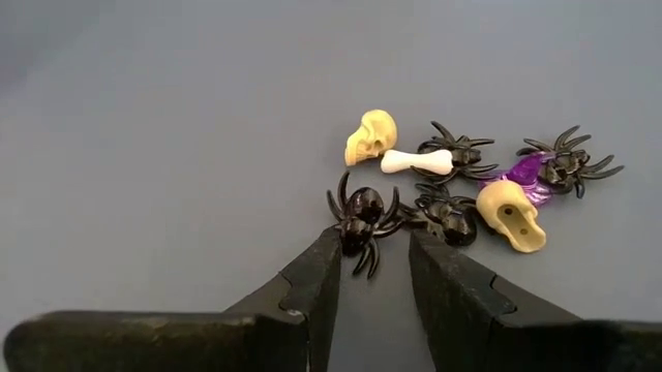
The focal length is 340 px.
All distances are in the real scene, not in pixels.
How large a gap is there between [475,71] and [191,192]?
12.9 centimetres

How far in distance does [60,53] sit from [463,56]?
0.203 meters

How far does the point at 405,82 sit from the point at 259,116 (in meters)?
0.065

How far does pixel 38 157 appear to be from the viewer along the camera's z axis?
0.138 m

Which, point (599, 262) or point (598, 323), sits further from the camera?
point (599, 262)

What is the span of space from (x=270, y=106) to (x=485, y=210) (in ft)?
0.310

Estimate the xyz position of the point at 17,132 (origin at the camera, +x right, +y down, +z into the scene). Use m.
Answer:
(-0.140, -0.025, 0.146)

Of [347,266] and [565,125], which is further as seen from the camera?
[565,125]

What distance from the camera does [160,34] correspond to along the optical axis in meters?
0.175

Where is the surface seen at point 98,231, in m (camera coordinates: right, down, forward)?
(-0.084, 0.015, 0.119)

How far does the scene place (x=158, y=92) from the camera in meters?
0.153

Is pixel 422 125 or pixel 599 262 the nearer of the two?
pixel 599 262

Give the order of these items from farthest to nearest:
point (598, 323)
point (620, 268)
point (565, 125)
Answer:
point (565, 125)
point (620, 268)
point (598, 323)

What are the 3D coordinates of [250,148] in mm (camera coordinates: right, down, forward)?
(-33, -16, 134)

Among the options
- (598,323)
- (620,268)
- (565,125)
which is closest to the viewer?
(598,323)

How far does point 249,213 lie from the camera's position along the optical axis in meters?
0.119

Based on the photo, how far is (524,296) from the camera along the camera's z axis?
2.51 inches

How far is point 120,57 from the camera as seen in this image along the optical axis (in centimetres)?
16.8

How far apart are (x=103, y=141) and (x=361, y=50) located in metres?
0.121

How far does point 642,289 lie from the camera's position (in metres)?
0.098

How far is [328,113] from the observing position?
14.0 centimetres

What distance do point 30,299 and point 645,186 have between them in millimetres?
210

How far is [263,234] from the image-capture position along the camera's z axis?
115 millimetres
